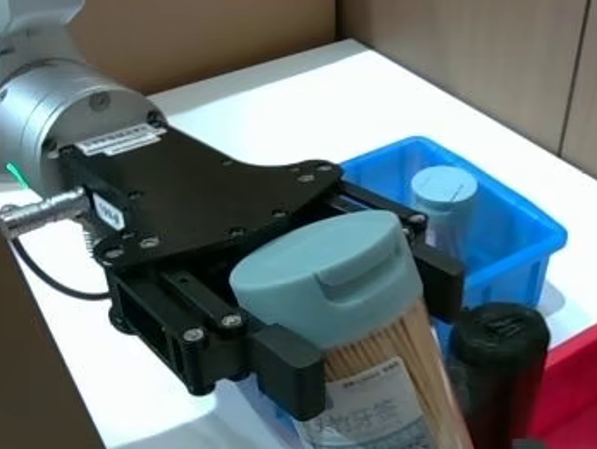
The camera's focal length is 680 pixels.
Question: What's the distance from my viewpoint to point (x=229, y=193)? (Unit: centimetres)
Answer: 22.3 cm

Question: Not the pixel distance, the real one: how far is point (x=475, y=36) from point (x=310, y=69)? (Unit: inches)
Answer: 8.9 in

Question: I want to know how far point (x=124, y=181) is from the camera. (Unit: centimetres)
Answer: 23.3 cm

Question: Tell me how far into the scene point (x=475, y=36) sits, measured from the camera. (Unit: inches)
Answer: 28.7 in

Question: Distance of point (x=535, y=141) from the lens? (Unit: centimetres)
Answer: 70.4 cm

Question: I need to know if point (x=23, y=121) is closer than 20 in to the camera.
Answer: yes

